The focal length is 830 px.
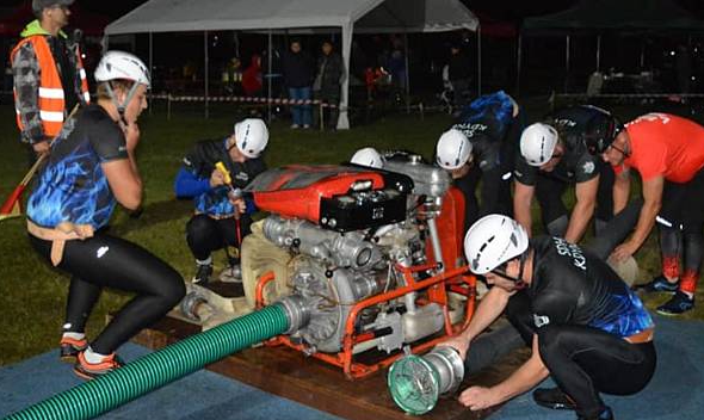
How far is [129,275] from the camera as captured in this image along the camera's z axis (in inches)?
162

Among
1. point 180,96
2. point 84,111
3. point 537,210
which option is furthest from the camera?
point 180,96

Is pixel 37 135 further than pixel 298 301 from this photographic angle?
Yes

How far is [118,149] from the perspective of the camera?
392cm

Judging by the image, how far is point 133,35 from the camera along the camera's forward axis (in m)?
23.0

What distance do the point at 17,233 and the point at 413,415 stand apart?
221 inches

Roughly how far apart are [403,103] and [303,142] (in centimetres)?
808

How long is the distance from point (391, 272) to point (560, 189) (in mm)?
2715

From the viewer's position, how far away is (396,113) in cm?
2134

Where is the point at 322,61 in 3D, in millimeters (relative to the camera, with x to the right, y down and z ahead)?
(-639, -3244, 18092)

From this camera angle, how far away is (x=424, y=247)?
4.73m

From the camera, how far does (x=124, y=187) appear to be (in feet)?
13.0

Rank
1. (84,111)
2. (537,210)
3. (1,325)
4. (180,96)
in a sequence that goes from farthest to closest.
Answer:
(180,96)
(537,210)
(1,325)
(84,111)

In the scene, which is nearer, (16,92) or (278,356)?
(278,356)

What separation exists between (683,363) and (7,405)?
3812mm

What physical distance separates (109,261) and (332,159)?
360 inches

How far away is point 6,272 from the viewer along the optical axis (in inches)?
269

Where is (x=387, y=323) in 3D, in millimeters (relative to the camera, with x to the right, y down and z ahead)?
(188, 609, 4458)

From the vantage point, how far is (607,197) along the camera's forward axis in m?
6.50

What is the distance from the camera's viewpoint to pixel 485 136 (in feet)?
21.1

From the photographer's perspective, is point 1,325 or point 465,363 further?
point 1,325

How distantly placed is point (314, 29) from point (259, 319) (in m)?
17.4

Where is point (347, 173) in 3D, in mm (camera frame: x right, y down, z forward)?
(-22, -188, 4295)
